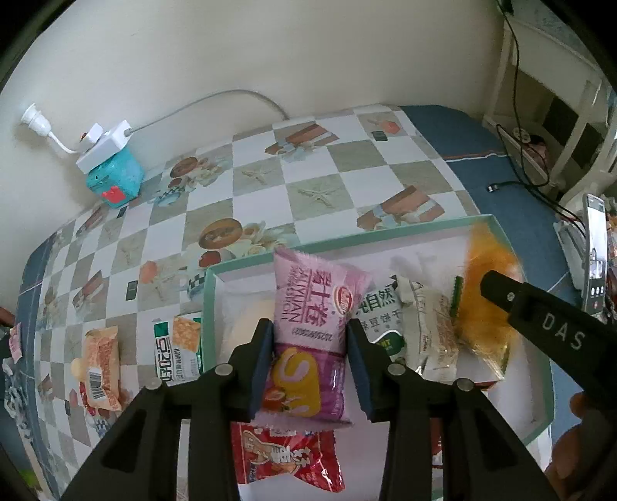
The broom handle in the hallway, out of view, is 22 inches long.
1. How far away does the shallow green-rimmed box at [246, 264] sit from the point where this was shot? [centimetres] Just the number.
20.2
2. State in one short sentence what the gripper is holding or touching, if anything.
The gripper is holding a pink and purple packet between its black fingers.
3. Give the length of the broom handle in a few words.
22 inches
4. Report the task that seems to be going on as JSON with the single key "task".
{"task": "moving snack packets between the table and the box"}
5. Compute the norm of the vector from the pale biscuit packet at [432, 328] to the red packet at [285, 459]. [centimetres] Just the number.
12.9
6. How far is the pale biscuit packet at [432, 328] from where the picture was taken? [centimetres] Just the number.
13.7
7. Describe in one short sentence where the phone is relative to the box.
The phone is to the right of the box.
